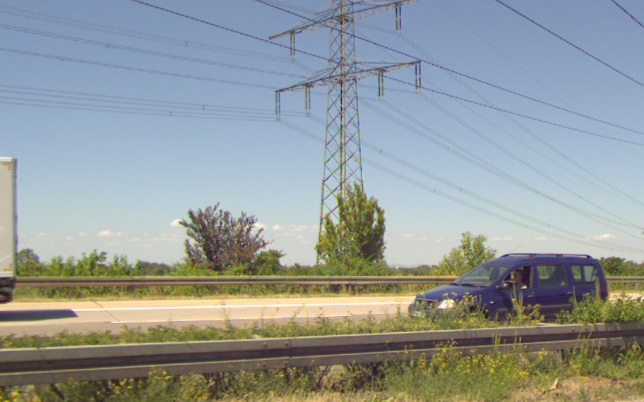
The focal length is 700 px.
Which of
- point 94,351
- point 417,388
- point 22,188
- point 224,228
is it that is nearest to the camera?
point 94,351

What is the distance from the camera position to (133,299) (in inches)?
834

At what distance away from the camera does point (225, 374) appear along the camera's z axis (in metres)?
6.96

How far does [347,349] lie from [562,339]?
299cm

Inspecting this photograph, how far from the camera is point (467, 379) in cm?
720

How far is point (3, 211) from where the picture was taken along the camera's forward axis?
16470 mm

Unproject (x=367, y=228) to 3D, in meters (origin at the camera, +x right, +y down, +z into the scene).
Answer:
(2.19, 1.27, 32.69)

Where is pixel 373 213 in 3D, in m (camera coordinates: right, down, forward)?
(2.50, 0.56, 33.15)

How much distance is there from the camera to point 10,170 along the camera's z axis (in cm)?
1657

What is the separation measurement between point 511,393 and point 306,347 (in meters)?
2.25

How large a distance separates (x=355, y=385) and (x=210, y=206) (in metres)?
25.5

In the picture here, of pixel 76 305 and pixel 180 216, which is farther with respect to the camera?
pixel 180 216

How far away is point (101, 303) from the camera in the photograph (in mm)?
19697

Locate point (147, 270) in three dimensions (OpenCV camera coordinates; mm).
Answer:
(-6665, 2625, 28055)

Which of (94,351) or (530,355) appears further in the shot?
(530,355)

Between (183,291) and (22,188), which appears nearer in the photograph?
(22,188)

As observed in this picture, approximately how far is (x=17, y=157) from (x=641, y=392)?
560 inches

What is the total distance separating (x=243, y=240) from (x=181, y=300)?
12.0 m

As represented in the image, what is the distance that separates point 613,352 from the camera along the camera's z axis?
28.9 feet

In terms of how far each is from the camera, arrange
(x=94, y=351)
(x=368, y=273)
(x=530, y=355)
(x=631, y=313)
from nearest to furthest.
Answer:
1. (x=94, y=351)
2. (x=530, y=355)
3. (x=631, y=313)
4. (x=368, y=273)

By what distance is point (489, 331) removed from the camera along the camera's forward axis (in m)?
7.79

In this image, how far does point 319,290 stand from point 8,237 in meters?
12.1

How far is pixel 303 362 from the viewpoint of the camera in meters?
7.18
